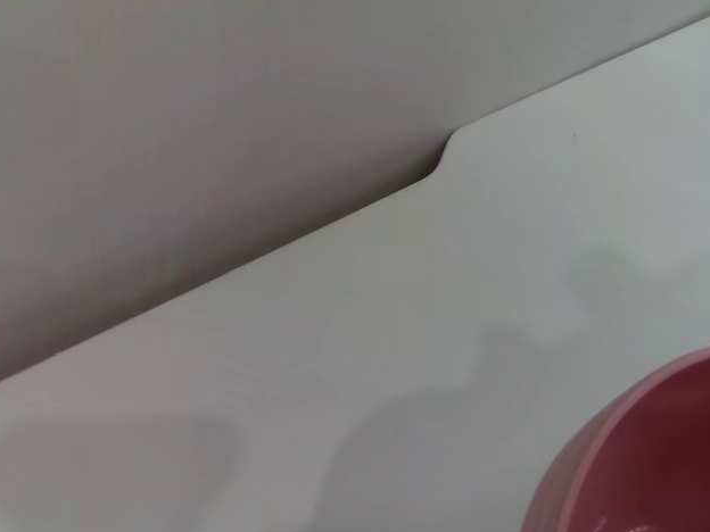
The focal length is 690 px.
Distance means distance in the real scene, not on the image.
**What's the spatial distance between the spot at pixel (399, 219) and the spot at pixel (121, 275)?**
approximately 16.4 centimeters

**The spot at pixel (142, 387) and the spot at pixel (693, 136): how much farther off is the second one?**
approximately 19.4 centimeters

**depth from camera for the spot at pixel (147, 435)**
approximately 31.4 centimeters

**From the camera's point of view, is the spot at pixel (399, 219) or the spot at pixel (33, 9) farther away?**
the spot at pixel (399, 219)

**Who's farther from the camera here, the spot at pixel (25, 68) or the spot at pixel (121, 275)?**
the spot at pixel (121, 275)

